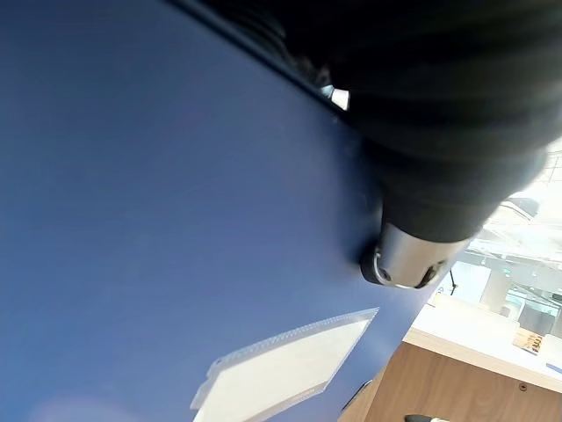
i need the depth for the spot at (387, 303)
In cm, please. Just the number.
13.8
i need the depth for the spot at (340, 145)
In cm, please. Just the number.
8.0
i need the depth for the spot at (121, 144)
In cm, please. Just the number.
5.6
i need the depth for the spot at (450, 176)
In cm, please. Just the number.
6.8
